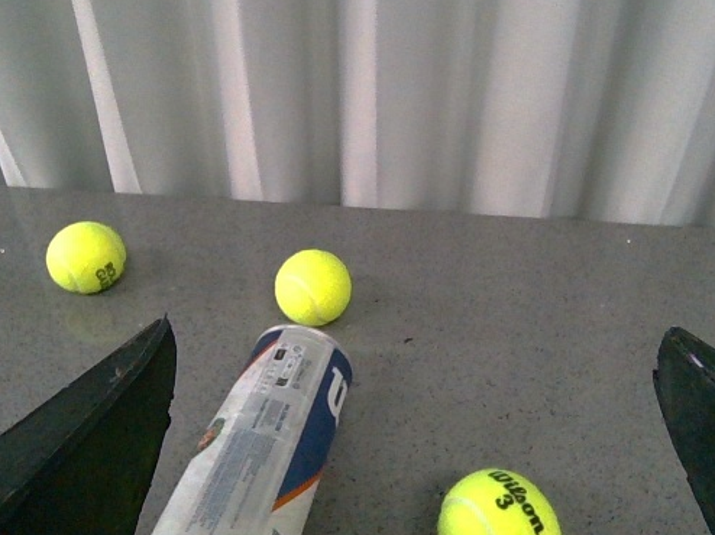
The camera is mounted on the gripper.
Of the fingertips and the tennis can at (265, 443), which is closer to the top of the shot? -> The fingertips are closer to the top edge than the tennis can at (265, 443).
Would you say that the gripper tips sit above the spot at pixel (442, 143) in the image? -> No.
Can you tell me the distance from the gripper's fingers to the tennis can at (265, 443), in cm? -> 25.1 centimetres from the fingertips.
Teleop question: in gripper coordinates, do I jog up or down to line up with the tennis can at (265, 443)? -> Shift down.
